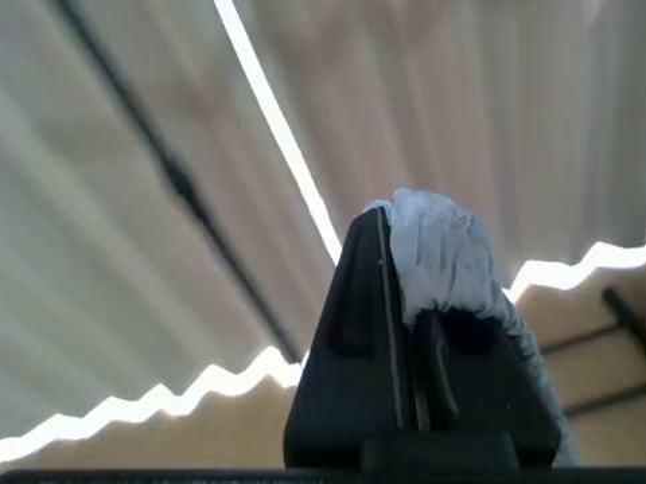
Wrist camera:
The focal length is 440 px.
Question: Tell me how far into the scene the surface at column 643, row 394 sits, measured from the camera. (in mm) Number only.
Answer: 866

Question: Tell me how far into the scene the surface at column 551, row 196 sits, measured from the camera. (in mm) Number only.
Answer: 969

Question: Tell me how far into the scene the surface at column 595, row 365 sits, measured from the camera. (in mm) Number only.
Answer: 952

Question: Tell me how far into the scene the surface at column 168, row 242 sits, measured from the camera. (in mm) Number only.
Answer: 965

Question: Tell me how far into the scene the surface at column 189, row 281 sits, measured from the camera. (in mm) Number only.
Answer: 1036

Question: Tell me how far into the scene the surface at column 584, row 383 sits, measured from the camera. (in mm) Number only.
Answer: 931

